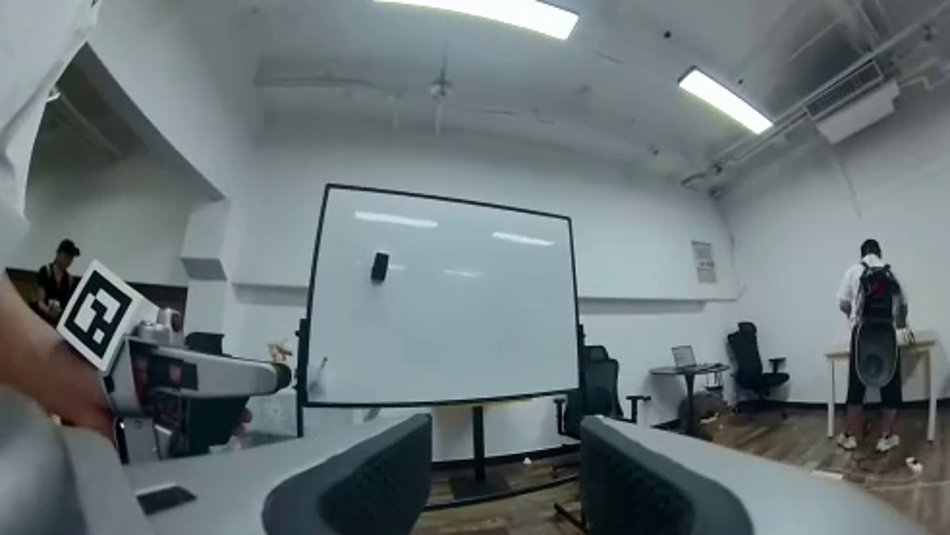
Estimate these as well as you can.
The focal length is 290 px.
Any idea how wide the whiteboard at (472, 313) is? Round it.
Probably around 1.2m.
